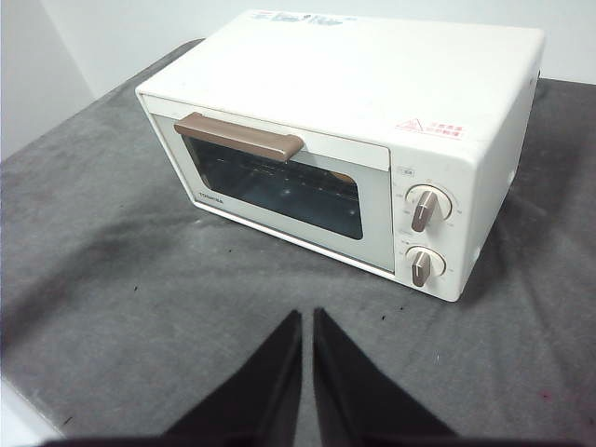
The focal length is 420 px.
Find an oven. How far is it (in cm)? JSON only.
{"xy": [354, 122], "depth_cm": 33.5}
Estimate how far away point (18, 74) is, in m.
1.249
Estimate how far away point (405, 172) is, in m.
0.321
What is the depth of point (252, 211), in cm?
52.0
